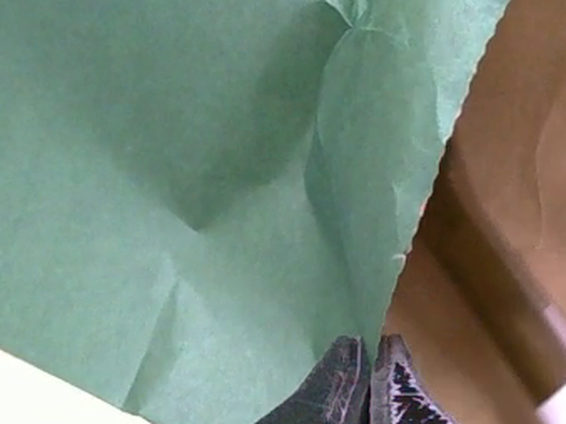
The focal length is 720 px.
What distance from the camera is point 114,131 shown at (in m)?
0.23

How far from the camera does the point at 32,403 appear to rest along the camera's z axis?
1.068 ft

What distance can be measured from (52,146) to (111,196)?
2.6 centimetres

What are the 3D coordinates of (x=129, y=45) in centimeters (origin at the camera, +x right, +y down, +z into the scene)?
(-4.3, -4.7, 21.7)

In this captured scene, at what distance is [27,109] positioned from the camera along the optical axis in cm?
23.9

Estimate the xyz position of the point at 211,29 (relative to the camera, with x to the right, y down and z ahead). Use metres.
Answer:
(-0.018, -0.049, 0.201)

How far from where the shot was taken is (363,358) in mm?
126

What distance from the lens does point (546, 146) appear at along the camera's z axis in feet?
0.89

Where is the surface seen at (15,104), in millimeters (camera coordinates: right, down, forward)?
(-81, -33, 240)

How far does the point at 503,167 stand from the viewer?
0.27m

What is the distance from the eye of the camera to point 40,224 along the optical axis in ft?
0.78

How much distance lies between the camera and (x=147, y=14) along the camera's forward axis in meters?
0.21

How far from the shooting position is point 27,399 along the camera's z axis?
0.33 meters

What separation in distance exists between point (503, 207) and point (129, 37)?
0.14 m
